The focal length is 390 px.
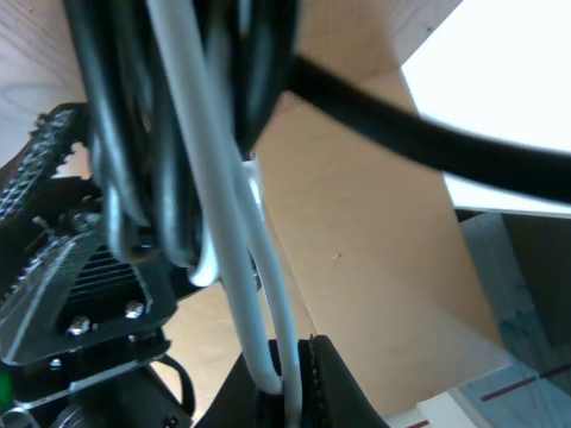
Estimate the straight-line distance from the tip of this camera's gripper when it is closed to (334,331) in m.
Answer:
0.894

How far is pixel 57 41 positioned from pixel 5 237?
22.3 centimetres

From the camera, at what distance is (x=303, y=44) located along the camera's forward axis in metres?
0.525

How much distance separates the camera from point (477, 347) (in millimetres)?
957

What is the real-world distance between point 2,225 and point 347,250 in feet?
2.694

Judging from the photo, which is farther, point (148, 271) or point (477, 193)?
point (477, 193)

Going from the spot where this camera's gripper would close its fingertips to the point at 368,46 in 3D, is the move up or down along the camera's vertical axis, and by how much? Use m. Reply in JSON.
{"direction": "up", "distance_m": 0.310}

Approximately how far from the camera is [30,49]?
0.308m

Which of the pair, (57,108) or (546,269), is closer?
(57,108)

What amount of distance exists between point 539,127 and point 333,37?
322 millimetres

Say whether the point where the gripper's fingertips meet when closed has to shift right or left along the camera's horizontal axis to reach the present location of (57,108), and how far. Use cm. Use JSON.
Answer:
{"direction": "left", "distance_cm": 7.5}

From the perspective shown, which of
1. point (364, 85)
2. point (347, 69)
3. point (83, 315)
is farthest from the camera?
point (364, 85)

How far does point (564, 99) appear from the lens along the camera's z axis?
0.482m

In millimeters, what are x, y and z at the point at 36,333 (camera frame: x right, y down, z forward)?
(-88, 42, 136)

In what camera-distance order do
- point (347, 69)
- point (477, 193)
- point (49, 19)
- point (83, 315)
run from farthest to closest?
point (477, 193) → point (347, 69) → point (49, 19) → point (83, 315)

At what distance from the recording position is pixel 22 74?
338 millimetres

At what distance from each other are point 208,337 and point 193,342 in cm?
4.1

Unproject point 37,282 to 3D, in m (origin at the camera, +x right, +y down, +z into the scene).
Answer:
(-0.081, 0.022, 0.125)

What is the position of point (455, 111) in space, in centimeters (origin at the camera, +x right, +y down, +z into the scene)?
(33.6, -20.3, 76.0)

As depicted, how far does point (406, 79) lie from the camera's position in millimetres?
913

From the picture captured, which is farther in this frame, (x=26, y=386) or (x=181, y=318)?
(x=181, y=318)

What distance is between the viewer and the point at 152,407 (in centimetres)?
22.7

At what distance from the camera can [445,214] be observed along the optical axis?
3.049 ft

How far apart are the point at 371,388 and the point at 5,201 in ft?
3.197

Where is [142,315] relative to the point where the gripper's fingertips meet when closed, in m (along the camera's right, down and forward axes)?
(-0.060, 0.009, 0.069)

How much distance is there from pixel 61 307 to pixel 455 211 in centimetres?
93.3

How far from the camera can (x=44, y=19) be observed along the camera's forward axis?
27.9 centimetres
